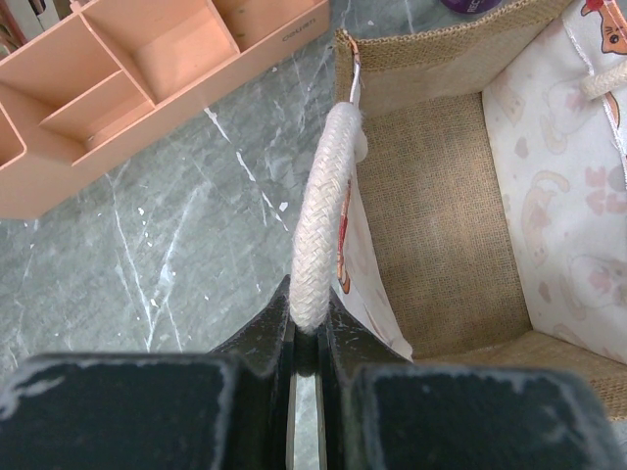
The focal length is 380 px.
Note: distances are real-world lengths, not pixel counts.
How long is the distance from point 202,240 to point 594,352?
298mm

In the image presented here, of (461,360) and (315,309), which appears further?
(461,360)

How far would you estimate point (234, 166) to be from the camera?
0.34m

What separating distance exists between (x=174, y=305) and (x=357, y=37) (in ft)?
0.94

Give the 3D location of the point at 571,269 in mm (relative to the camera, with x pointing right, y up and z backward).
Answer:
(164, -20, -240)

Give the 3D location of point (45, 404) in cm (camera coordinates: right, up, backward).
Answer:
(-2.2, -1.4, -3.1)

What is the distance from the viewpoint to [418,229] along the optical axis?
32.4 cm

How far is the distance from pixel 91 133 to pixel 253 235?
16.6 centimetres

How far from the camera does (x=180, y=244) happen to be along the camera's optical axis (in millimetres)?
340

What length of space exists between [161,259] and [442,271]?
0.24 m

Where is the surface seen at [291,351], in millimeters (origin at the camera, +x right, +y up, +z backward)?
(-5, -27, -92)

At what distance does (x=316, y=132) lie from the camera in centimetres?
33.5

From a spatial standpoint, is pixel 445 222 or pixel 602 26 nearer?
pixel 602 26

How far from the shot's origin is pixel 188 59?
1.041 feet

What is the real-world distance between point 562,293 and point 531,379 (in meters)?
0.26

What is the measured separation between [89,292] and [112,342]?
0.05m

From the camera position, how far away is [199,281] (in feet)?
1.11

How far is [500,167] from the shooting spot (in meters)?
0.31

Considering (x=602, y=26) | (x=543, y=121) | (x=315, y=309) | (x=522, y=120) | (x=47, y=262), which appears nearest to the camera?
(x=315, y=309)

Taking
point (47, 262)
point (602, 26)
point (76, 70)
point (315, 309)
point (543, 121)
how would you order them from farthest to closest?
point (47, 262)
point (76, 70)
point (543, 121)
point (602, 26)
point (315, 309)

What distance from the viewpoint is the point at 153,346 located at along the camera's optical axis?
13.38 inches

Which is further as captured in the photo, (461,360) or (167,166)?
(167,166)

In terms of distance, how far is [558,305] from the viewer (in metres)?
0.26
